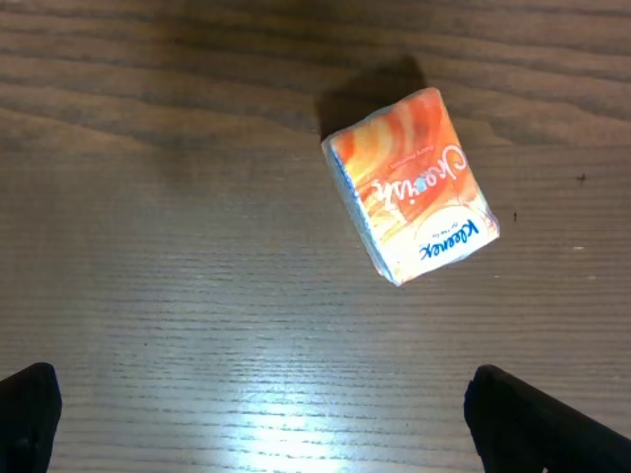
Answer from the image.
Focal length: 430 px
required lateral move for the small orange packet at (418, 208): Right.
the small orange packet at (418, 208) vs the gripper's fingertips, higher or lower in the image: Higher.
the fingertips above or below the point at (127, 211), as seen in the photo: Below.
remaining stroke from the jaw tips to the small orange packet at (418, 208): 10 centimetres.
